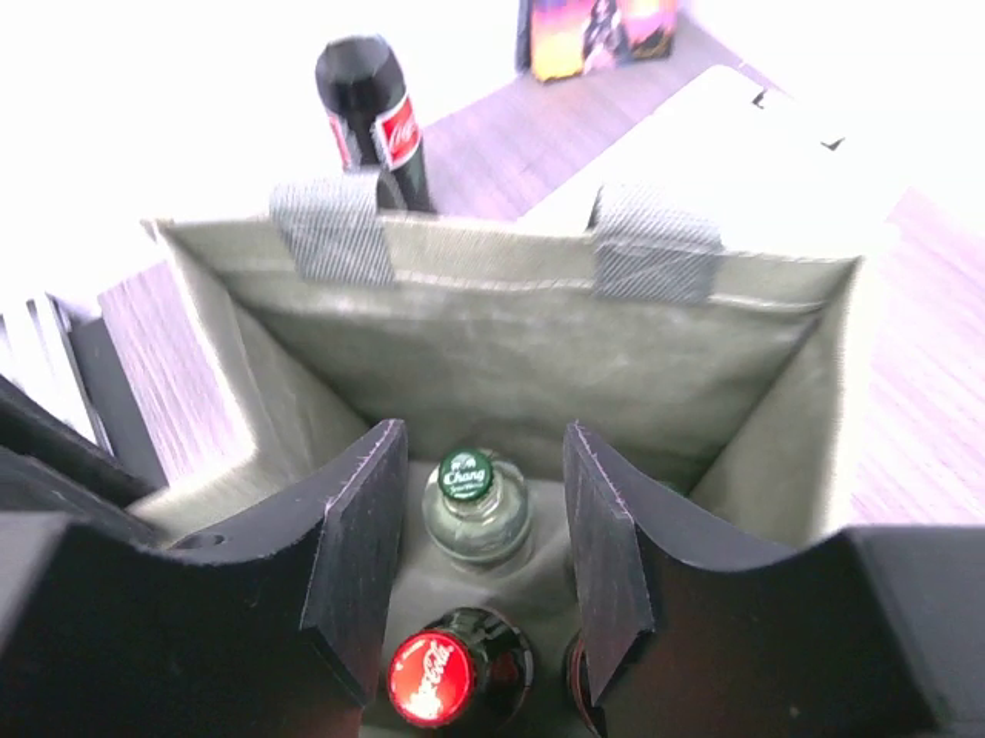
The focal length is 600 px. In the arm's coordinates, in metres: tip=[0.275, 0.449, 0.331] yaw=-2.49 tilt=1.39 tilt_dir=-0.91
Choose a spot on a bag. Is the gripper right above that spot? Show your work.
Bag: pixel (340, 315)
Going straight down, the gripper lands at: (520, 611)
Error right in the picture: about -0.065 m
Error up in the picture: about 0.081 m
Picture right, in the arm's axes = (cos(yaw), sin(yaw)) = (cos(-2.49), sin(-2.49)) = (-0.795, -0.606)
Picture up, in the arm's axes = (-sin(yaw), cos(yaw)) = (0.606, -0.795)
Move = error right * picture right + error up * picture up = -0.065 * (-0.795, -0.606) + 0.081 * (0.606, -0.795) = (0.101, -0.025) m
Target = tip + move = (0.275, 0.449) + (0.101, -0.025) = (0.376, 0.424) m
Distance to move = sqrt(0.101^2 + (-0.025)^2) = 0.104 m
Lined up (within 0.02 m)? 0.104 >= 0.02, so no
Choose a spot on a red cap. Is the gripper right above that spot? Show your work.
Red cap: pixel (433, 672)
Going straight down, the gripper lands at: (520, 611)
Error right in the picture: about -0.020 m
Error up in the picture: about -0.050 m
Picture right, in the arm's axes = (cos(yaw), sin(yaw)) = (cos(-2.49), sin(-2.49)) = (-0.795, -0.606)
Picture up, in the arm's axes = (-sin(yaw), cos(yaw)) = (0.606, -0.795)
Move = error right * picture right + error up * picture up = -0.020 * (-0.795, -0.606) + (-0.050) * (0.606, -0.795) = (-0.014, 0.052) m
Target = tip + move = (0.275, 0.449) + (-0.014, 0.052) = (0.261, 0.501) m
Distance to move = sqrt((-0.014)^2 + 0.052^2) = 0.054 m
Lined up (within 0.02 m)? 0.054 >= 0.02, so no
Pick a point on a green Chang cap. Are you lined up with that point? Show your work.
Green Chang cap: pixel (467, 468)
Going straight down, the gripper lands at: (520, 611)
Error right in the picture: about -0.020 m
Error up in the picture: about 0.043 m
Picture right, in the arm's axes = (cos(yaw), sin(yaw)) = (cos(-2.49), sin(-2.49)) = (-0.795, -0.606)
Picture up, in the arm's axes = (-sin(yaw), cos(yaw)) = (0.606, -0.795)
Move = error right * picture right + error up * picture up = -0.020 * (-0.795, -0.606) + 0.043 * (0.606, -0.795) = (0.042, -0.022) m
Target = tip + move = (0.275, 0.449) + (0.042, -0.022) = (0.317, 0.427) m
Distance to move = sqrt(0.042^2 + (-0.022)^2) = 0.047 m
Lined up (within 0.02 m)? 0.047 >= 0.02, so no
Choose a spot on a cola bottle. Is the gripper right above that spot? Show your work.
Cola bottle: pixel (357, 69)
Going straight down, the gripper lands at: (520, 611)
Error right in the picture: about -0.092 m
Error up in the picture: about 0.293 m
Picture right, in the arm's axes = (cos(yaw), sin(yaw)) = (cos(-2.49), sin(-2.49)) = (-0.795, -0.606)
Picture up, in the arm's axes = (-sin(yaw), cos(yaw)) = (0.606, -0.795)
Move = error right * picture right + error up * picture up = -0.092 * (-0.795, -0.606) + 0.293 * (0.606, -0.795) = (0.251, -0.177) m
Target = tip + move = (0.275, 0.449) + (0.251, -0.177) = (0.526, 0.272) m
Distance to move = sqrt(0.251^2 + (-0.177)^2) = 0.307 m
Lined up (within 0.02 m)? 0.307 >= 0.02, so no
